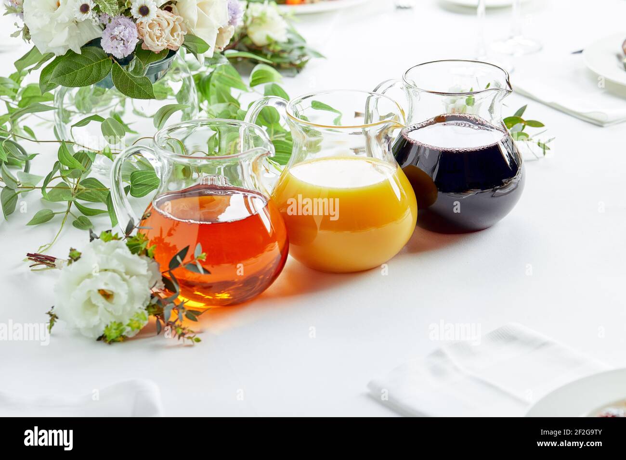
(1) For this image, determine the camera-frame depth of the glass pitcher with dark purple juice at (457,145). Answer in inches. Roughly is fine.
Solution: 42 inches.
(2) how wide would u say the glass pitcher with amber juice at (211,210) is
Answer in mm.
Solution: 171 millimeters.
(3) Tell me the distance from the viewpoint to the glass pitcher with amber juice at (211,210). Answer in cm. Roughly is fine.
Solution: 95 centimeters.
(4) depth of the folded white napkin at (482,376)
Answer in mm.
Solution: 879 millimeters.
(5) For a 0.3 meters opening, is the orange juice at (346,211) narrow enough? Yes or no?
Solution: Yes.
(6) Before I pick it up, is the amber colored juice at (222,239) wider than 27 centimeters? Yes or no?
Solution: No.
